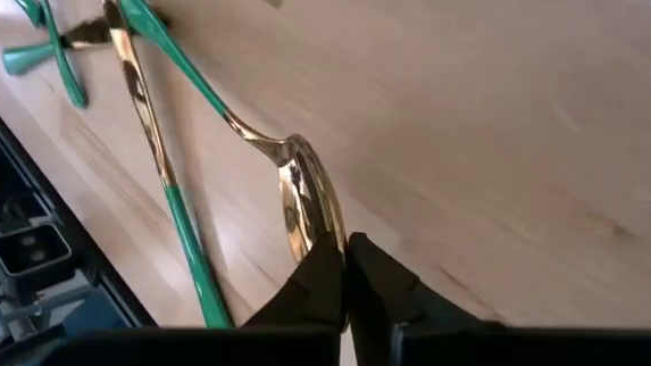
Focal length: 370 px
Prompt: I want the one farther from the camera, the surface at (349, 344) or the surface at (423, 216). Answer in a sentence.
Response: Of the surface at (349, 344) and the surface at (423, 216), the camera is farther from the surface at (349, 344).

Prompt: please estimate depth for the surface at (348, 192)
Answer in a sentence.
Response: The photo places the surface at (348, 192) at a depth of 0.157 m.

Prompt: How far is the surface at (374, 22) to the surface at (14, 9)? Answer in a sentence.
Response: The segment joining the surface at (374, 22) and the surface at (14, 9) has a length of 0.341 m.

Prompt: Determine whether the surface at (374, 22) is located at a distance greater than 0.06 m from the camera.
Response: Yes.

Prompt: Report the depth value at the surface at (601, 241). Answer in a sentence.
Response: The surface at (601, 241) appears at a camera distance of 0.112 m.

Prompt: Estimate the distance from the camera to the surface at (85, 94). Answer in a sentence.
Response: The distance between the lens and the surface at (85, 94) is 0.263 m.

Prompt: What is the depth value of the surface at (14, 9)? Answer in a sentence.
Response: The surface at (14, 9) lies at roughly 0.304 m from the camera.

